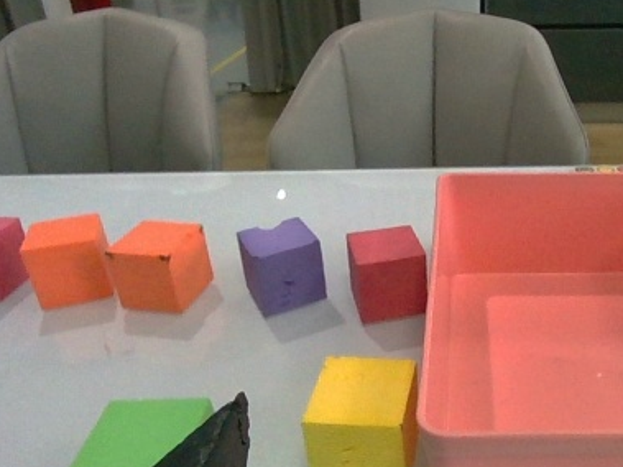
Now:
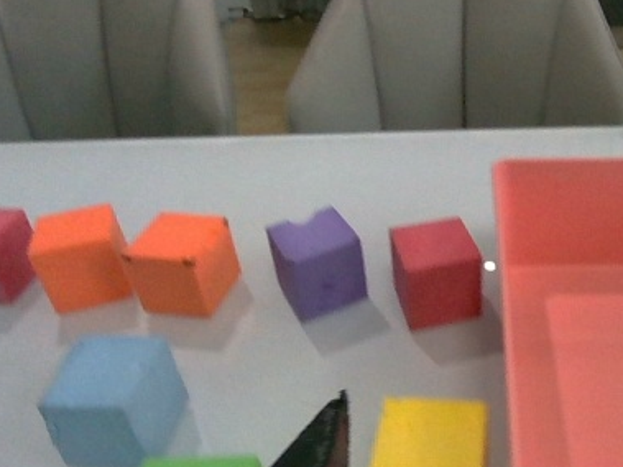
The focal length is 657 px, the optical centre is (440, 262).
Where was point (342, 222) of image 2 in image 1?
[305, 228]
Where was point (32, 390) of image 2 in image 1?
[13, 369]
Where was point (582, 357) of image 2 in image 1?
[516, 345]
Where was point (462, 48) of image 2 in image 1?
[432, 100]
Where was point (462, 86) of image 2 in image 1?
[432, 134]
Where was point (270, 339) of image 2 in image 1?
[235, 331]
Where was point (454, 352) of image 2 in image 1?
[401, 341]
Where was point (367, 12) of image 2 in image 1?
[345, 67]
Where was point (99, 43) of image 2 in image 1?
[100, 92]
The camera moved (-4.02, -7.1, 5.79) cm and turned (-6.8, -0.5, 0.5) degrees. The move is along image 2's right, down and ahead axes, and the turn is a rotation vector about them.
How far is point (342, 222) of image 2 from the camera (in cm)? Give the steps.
Same point in image 1: (305, 228)
Lens distortion: small
Without the rotation = (305, 228) rotated by (6.8, 0.5, -0.5) degrees = (309, 150)
Shift in y = 150 - 222 = -72 px
Pixels from centre = 150 - 262 = -112 px
Depth = (focal length * move down - pixels from centre * move ahead) / shift = (657 * (-7.1) - (-112) * 5.79) / (-72) = (-4664.7 - (-648.48)) / (-72) = -4016.22 / (-72) = 55.8 cm
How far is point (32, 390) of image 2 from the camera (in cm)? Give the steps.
Same point in image 1: (13, 369)
Lens distortion: small
Without the rotation = (13, 369) rotated by (6.8, 0.5, -0.5) degrees = (27, 293)
Shift in y = 293 - 390 = -97 px
Pixels from centre = 293 - 262 = 31 px
Depth = (focal length * move down - pixels from centre * move ahead) / shift = (657 * (-7.1) - 31 * 5.79) / (-97) = (-4664.7 - 179.49) / (-97) = -4844.19 / (-97) = 49.9 cm
